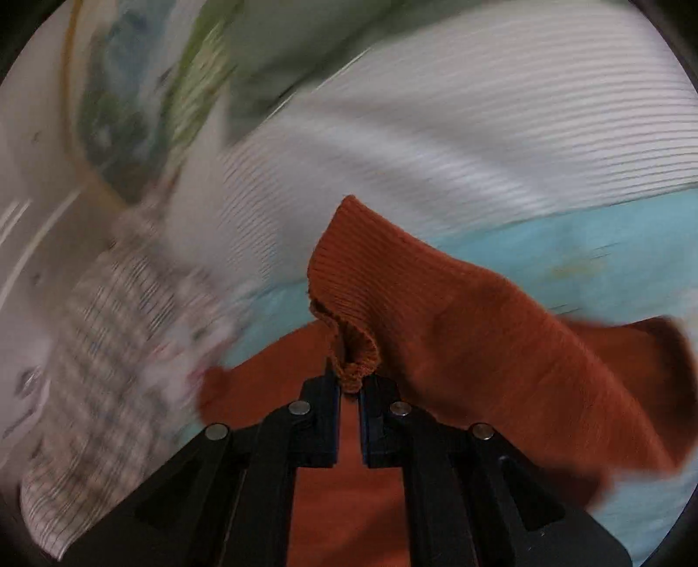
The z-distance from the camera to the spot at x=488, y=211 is 27 cm.
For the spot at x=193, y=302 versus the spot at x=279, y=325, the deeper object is the spot at x=193, y=302.
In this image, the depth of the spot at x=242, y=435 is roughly 7 cm.
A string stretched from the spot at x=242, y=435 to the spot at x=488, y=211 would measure 31 cm.
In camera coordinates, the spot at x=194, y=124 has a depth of 36 cm.
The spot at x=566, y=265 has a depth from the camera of 21 cm.
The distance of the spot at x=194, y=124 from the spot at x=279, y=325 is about 43 cm.
